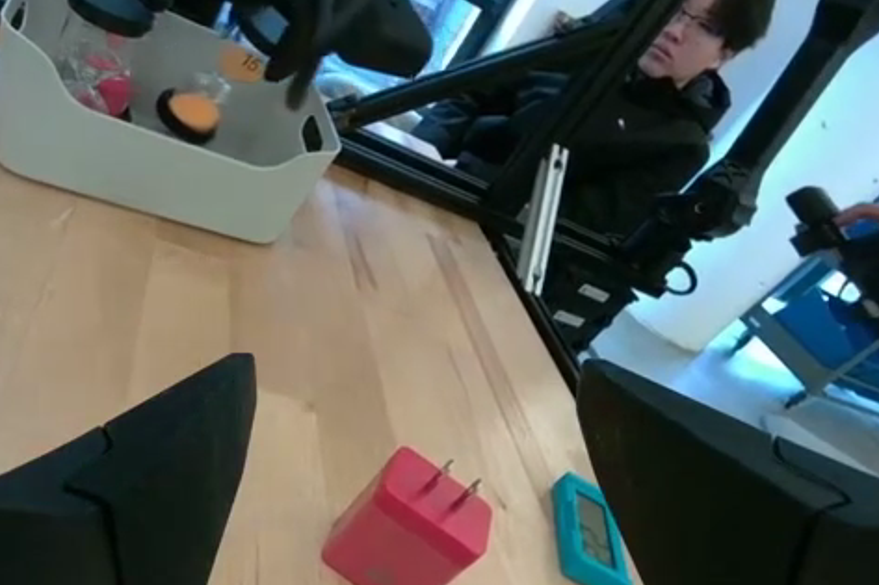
If the arm on the image's right takes whichever of the two is further right, which does it take, the teal rectangle or the red plug-shaped block at x=407, y=530?
the teal rectangle
If the teal rectangle started tipping sideways toward the red plug-shaped block at x=407, y=530, which side of the teal rectangle, right or left as the camera sees it, would need a brace?
left
